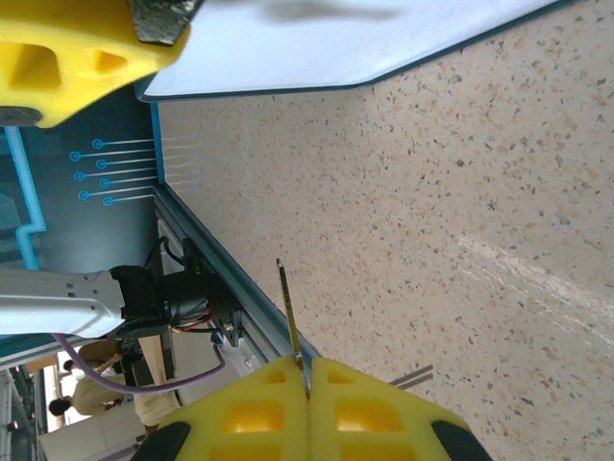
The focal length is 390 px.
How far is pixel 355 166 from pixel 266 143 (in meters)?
0.118

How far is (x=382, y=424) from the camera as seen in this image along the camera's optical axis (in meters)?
0.071

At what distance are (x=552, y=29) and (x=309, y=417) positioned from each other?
15.1 centimetres

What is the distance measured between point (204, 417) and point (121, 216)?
783 mm

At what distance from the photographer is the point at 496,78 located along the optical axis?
157 mm

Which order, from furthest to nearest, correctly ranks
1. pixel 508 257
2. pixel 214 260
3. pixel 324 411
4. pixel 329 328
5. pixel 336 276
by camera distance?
pixel 214 260 → pixel 329 328 → pixel 336 276 → pixel 508 257 → pixel 324 411

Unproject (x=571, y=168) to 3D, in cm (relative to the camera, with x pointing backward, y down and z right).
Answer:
(-14.0, -2.3, 9.5)

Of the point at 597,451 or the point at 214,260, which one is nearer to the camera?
the point at 597,451

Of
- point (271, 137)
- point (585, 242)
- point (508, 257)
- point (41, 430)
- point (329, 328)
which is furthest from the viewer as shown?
point (41, 430)

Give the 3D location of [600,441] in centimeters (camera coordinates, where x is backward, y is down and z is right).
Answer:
(-14.9, 8.2, 11.3)

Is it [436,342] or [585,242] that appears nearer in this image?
[585,242]

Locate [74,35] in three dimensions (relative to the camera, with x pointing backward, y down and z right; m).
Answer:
(-0.069, -0.035, -0.042)

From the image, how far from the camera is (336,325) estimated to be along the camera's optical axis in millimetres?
294

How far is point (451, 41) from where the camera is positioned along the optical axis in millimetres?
164

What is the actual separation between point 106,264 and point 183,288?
372mm

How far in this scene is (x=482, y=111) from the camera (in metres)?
0.164

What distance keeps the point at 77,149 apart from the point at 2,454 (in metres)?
6.525

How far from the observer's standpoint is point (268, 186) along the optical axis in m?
0.345

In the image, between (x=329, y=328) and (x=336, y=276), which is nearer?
(x=336, y=276)

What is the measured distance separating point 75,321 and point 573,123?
0.456 meters

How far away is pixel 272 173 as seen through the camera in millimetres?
335

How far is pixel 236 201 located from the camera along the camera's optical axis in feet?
1.367

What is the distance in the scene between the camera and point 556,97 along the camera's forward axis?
13.9cm
